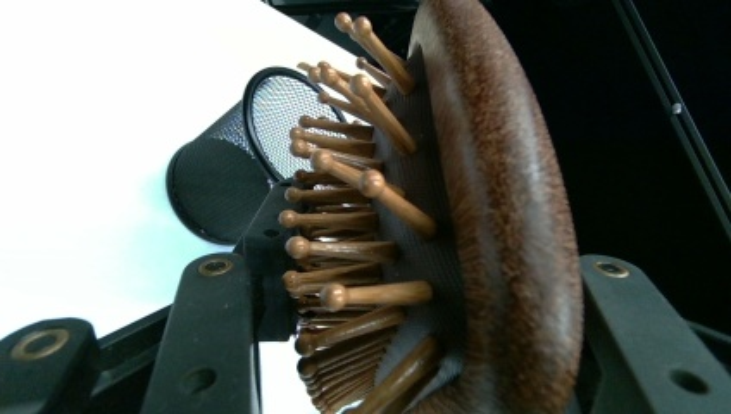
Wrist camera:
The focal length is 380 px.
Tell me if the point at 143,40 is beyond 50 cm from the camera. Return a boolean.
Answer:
false
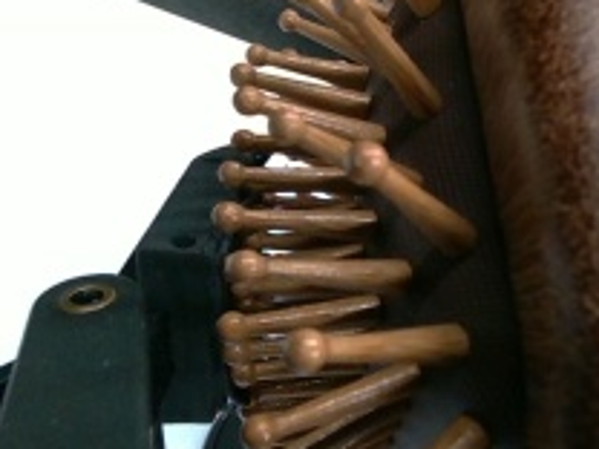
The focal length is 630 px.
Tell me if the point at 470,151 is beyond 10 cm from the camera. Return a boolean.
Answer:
false
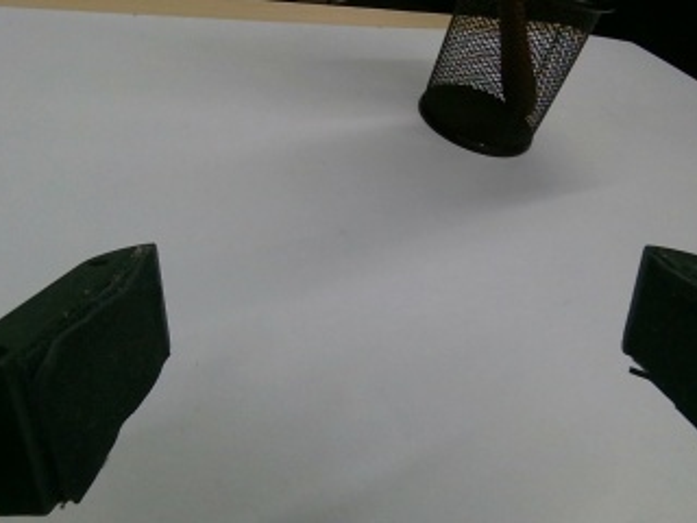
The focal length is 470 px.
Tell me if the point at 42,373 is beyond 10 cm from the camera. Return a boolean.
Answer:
false
